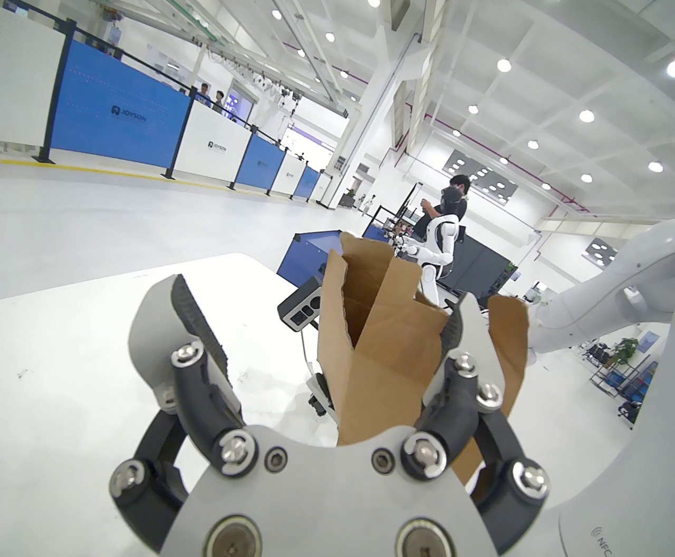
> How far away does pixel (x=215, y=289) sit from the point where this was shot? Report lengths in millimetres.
Pixel (x=215, y=289) sits about 583 millimetres away.
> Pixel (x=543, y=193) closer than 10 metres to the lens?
yes
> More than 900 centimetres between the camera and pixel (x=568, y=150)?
no
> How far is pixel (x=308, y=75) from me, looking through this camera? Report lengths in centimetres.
Around 646.0 centimetres.
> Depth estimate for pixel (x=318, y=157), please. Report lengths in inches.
It's 261.3 inches away.
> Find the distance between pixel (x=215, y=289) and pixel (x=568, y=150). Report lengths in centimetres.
About 752.5 centimetres apart.
